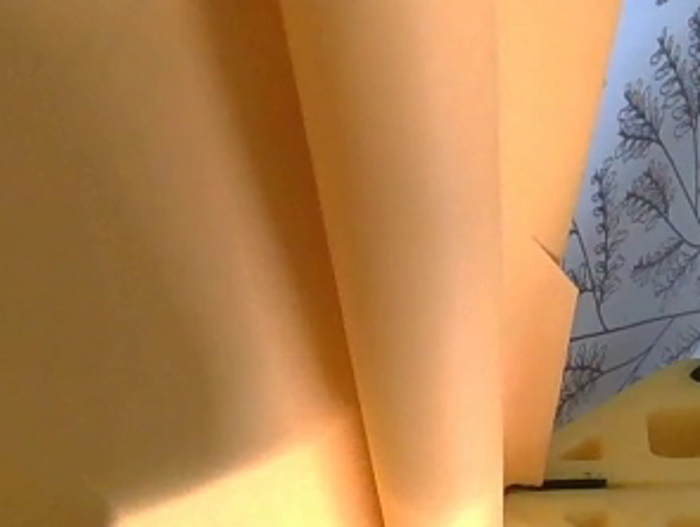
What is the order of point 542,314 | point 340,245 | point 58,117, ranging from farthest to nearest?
point 542,314
point 340,245
point 58,117

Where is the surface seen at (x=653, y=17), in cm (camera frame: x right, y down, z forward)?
(4.3, -3.5, 13.6)

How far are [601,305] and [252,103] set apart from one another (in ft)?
0.288

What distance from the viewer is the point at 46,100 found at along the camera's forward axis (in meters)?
0.070

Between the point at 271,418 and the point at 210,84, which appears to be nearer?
the point at 210,84

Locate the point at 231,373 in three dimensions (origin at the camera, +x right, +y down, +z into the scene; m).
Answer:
(-0.012, 0.011, 0.096)

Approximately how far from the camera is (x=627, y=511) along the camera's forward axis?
0.427ft

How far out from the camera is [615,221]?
0.149 metres

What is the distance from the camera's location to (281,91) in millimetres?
88

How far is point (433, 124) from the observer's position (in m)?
0.085

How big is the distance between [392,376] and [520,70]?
0.131ft

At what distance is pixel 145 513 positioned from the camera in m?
0.093

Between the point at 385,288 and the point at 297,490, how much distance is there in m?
0.032

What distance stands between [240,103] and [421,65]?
0.017m

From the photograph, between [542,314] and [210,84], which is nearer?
[210,84]

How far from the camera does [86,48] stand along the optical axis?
71 millimetres

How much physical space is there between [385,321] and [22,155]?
0.139ft

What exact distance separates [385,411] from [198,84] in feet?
0.146

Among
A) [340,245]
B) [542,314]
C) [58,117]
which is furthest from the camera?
[542,314]

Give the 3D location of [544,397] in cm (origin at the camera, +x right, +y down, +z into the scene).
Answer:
(2.7, 1.9, 13.7)

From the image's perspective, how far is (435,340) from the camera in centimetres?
10.0

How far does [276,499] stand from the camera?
0.109 m

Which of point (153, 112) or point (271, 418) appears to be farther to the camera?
point (271, 418)
